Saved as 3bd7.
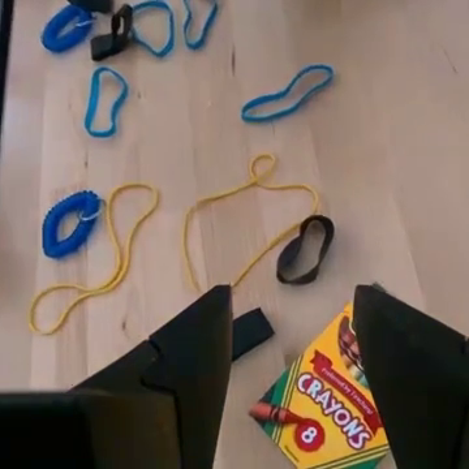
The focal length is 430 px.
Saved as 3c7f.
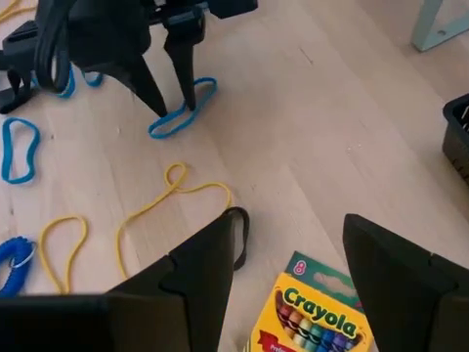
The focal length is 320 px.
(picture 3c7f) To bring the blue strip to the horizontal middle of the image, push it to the right.
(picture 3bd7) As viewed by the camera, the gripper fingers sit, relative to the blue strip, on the left.
